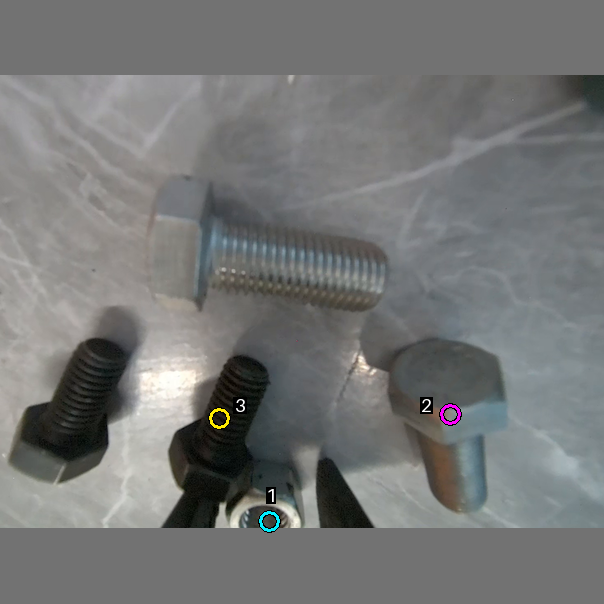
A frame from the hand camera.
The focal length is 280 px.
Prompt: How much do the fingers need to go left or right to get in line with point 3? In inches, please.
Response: For point 3: 0.5 inches to the left.

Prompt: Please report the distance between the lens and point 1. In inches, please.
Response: About 3.7 inches from the camera.

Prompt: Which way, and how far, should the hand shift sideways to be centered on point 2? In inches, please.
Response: That's 1.6 inches to the right.

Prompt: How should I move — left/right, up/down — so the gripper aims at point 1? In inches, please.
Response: Roughly 0.1 inches to the right and 0.5 inches down.

